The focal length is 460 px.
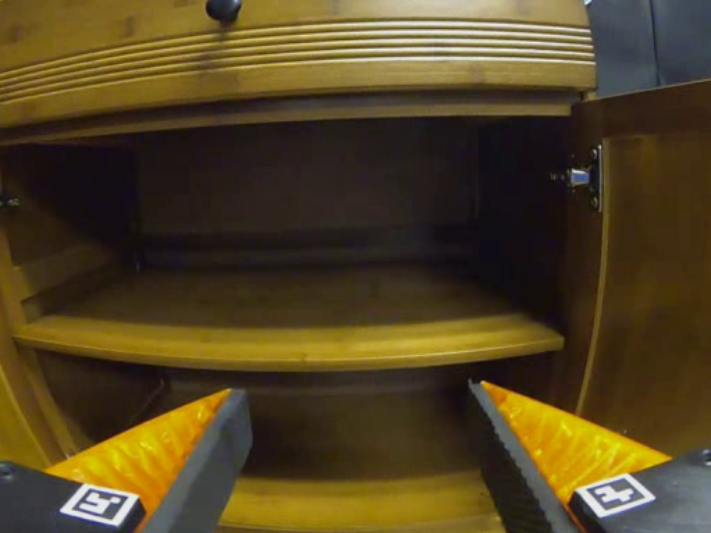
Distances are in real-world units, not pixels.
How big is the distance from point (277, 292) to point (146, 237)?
11.2 centimetres

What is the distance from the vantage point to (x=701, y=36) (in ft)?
0.81

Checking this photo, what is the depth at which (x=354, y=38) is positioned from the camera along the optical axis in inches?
4.07

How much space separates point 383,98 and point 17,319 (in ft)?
0.56

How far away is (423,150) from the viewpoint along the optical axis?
254 millimetres

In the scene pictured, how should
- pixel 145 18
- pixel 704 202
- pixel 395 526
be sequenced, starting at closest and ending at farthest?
pixel 704 202, pixel 145 18, pixel 395 526

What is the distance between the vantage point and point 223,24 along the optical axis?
101 millimetres

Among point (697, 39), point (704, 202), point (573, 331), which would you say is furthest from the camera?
point (697, 39)

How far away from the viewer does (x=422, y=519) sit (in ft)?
0.62

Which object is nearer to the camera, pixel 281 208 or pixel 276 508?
pixel 276 508

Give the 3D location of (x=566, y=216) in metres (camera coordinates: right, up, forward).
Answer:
(0.071, 0.017, 0.138)

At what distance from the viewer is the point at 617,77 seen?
30.0 centimetres

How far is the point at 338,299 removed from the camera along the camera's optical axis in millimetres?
203

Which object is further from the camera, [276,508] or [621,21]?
[621,21]

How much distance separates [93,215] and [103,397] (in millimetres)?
115

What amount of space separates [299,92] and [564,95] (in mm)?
79

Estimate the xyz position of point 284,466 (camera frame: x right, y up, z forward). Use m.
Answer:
(-0.039, -0.134, 0.234)

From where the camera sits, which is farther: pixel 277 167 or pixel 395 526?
pixel 277 167

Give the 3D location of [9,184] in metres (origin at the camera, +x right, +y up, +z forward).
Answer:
(-0.140, 0.030, 0.137)

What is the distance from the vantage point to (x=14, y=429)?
131 millimetres

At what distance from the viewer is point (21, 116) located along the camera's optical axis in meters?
0.11

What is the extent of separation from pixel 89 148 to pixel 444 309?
20.0 centimetres

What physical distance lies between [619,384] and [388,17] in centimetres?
14.1
